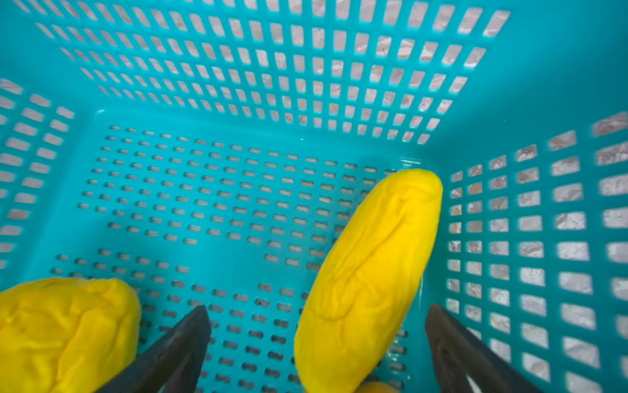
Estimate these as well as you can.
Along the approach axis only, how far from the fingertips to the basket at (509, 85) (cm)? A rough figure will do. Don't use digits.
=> five centimetres
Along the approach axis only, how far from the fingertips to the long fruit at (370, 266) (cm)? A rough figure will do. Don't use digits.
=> two centimetres
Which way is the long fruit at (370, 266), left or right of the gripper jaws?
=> right
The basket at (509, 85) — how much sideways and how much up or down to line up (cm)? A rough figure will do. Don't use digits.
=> nine centimetres to the right, eight centimetres up
